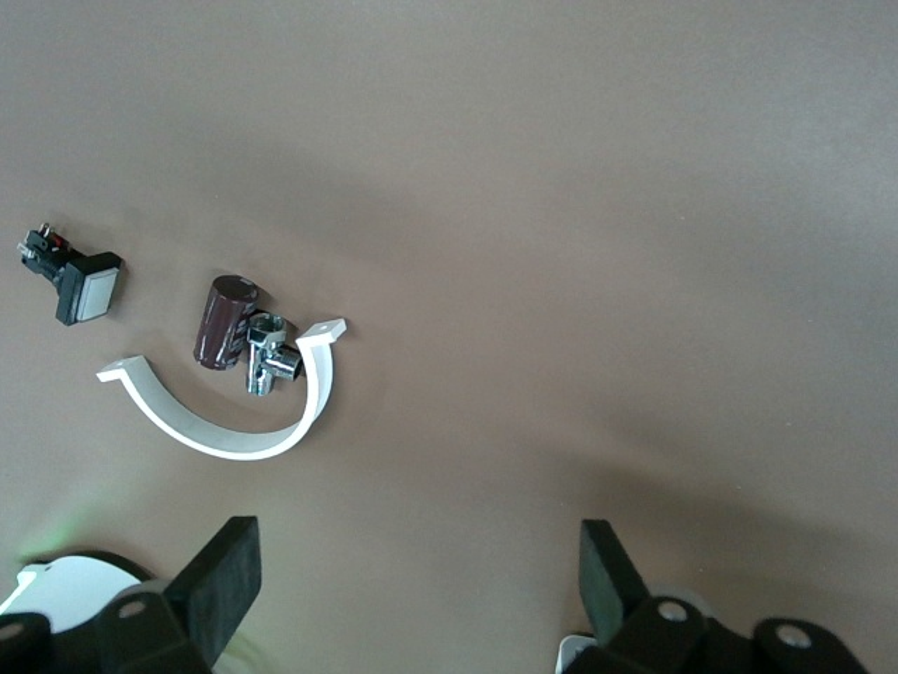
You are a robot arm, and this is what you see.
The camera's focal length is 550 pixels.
> Where do I need to move, side to side and up and down, to be pointing at the small metal fitting @ (271, 351)? Use meters. Roughly is fine. Count right and down as positive.
-0.11, -0.04
> Left/right offset of the dark cylinder @ (225, 320) with respect to the end effector? Use meters. Roughly is fine. Use signs: + is right.
-0.14
> How far laterally do the gripper fingers have to travel to be aligned with the curved white strip @ (242, 445)? Use meters. Roughly is fine. Positive means right.
-0.15
> How far must I push the gripper forward so the fingertips line up with the small metal fitting @ (271, 351)? Use meters. Roughly is fine.
0.21
> camera image wise should i go up or down to be aiming at the dark cylinder @ (225, 320)
up
> I need the approach-axis distance from the fingertips to the curved white strip @ (242, 445). Use meters. Roughly is fine.
0.25
